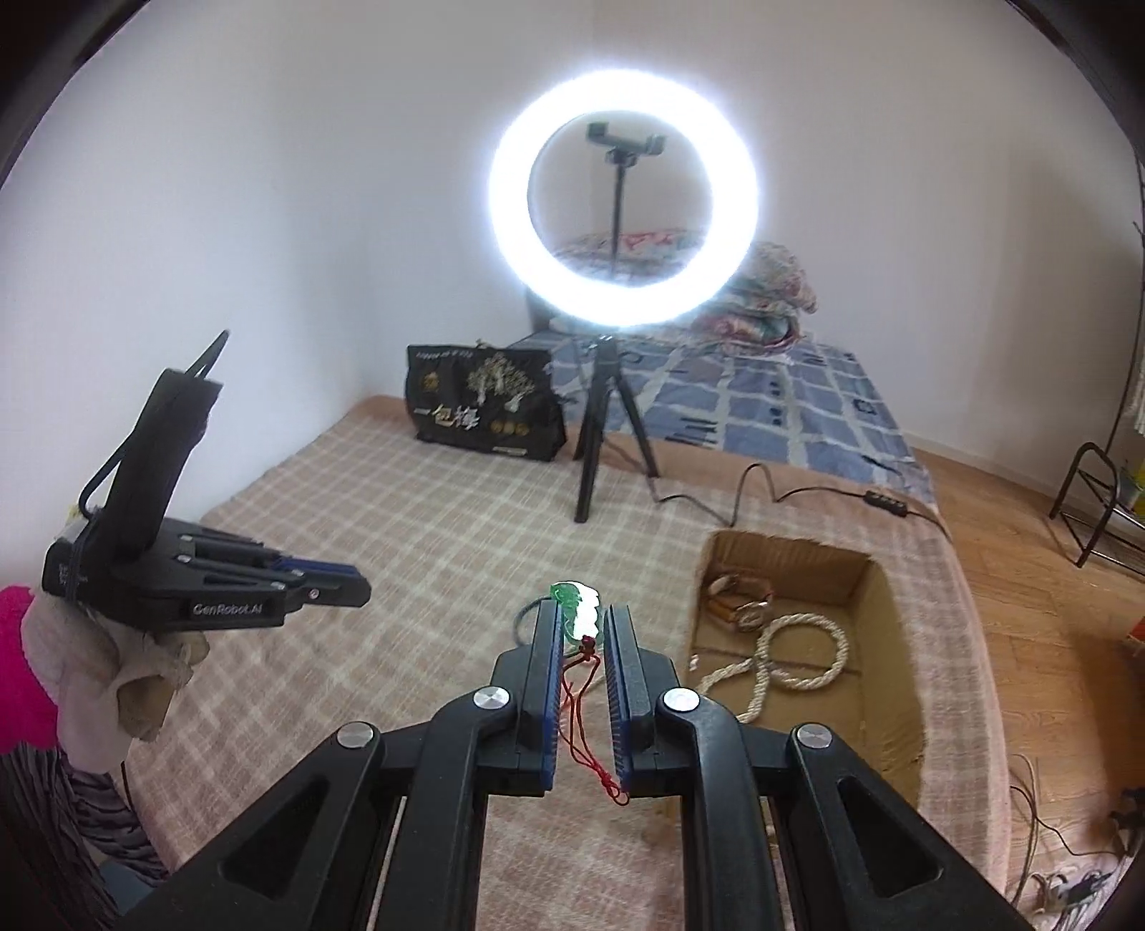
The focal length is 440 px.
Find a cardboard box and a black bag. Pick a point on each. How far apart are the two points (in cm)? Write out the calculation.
Cardboard box: at (868, 706), depth: about 26.3 cm
Black bag: at (483, 399), depth: about 57.8 cm
Difference across the image: about 46.4 cm
Depth difference = 57.8 - 26.3 = 31.5 cm
Distance = sqrt(difference across the image^2 + depth difference^2) = sqrt(46.4^2 + 31.5^2) = 56.1 cm
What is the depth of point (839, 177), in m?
0.995
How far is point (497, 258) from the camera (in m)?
1.001
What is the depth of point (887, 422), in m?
0.794
